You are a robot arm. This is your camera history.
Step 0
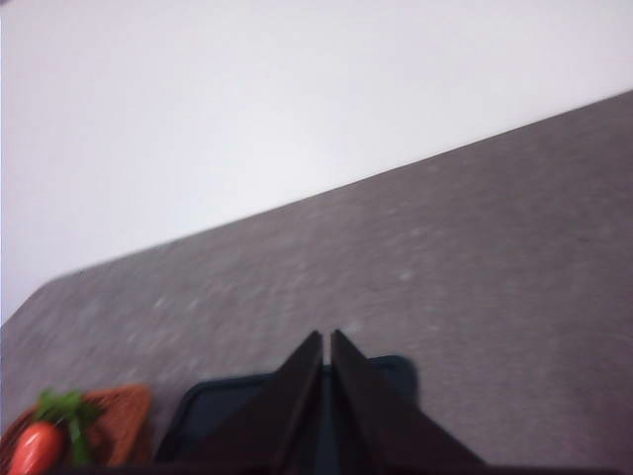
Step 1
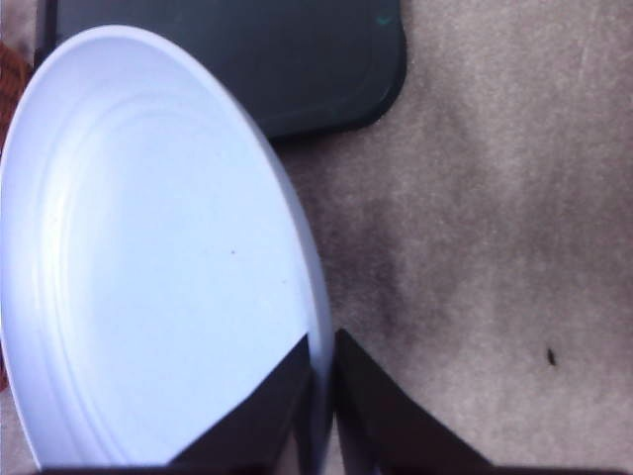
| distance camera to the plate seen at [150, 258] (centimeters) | 18.1 |
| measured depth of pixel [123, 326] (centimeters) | 19.7 |
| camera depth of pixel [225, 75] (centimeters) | 22.5 |
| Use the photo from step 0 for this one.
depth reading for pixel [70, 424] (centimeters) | 47.4 |
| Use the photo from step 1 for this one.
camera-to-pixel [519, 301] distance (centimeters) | 15.4 |
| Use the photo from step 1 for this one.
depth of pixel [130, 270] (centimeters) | 19.1 |
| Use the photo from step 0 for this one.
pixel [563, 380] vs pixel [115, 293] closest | pixel [563, 380] |
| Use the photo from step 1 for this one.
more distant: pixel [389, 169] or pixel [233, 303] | pixel [389, 169] |
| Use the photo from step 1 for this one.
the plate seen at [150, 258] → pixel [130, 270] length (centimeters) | 1.7 |
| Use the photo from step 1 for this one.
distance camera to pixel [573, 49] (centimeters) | 15.2 |
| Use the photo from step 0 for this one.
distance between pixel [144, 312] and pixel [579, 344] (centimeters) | 59.7 |
